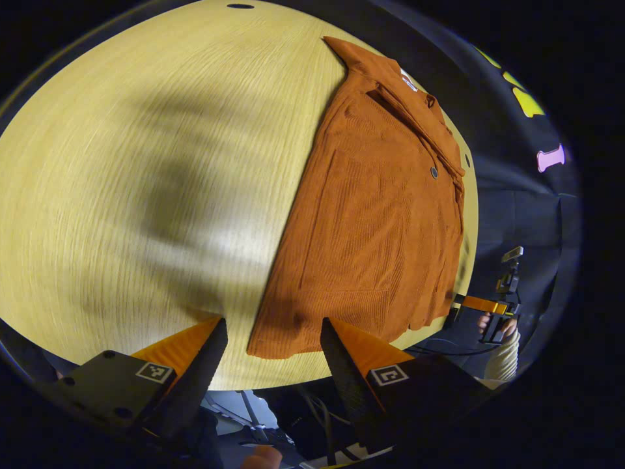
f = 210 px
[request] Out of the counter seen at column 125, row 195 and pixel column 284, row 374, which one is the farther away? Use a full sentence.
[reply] Ranking the counter seen at column 125, row 195 and pixel column 284, row 374 by depth, the farther comes out as pixel column 284, row 374.
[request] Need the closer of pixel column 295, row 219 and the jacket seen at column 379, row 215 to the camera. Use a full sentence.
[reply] Comparing pixel column 295, row 219 with the jacket seen at column 379, row 215, the nearer to the camera is pixel column 295, row 219.
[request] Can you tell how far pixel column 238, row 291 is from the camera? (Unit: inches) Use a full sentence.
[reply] Pixel column 238, row 291 has a depth from the camera of 5.2 inches.
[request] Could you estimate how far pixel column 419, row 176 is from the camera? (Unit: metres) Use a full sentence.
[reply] Measured from the camera, pixel column 419, row 176 is 0.250 metres away.
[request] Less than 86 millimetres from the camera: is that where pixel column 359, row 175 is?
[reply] no
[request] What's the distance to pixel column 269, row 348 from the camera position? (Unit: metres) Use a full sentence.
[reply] Pixel column 269, row 348 appears at a camera distance of 0.141 metres.
